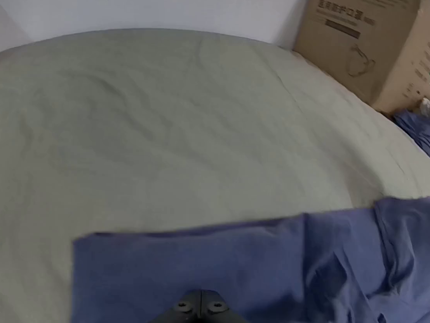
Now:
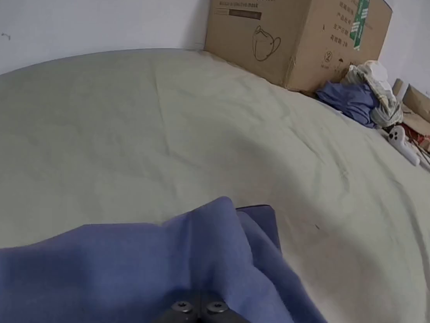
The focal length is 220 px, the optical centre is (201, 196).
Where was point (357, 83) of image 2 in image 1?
[429, 116]
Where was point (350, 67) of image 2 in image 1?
[424, 100]
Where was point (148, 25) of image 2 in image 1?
[246, 15]
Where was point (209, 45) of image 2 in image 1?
[299, 47]
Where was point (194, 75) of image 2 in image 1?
[304, 78]
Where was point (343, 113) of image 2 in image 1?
[415, 141]
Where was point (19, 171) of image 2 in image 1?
[201, 131]
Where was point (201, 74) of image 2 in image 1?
[308, 78]
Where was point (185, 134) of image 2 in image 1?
[326, 136]
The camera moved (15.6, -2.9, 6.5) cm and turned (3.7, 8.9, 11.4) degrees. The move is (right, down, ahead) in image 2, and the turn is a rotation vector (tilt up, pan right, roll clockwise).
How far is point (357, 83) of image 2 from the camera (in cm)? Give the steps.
In image 1: (429, 116)
Lens distortion: too large to triangulate
Estimated depth ≈ 53.0 cm
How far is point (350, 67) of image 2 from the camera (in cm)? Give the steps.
In image 1: (424, 100)
Lens distortion: too large to triangulate
Estimated depth ≈ 57.8 cm
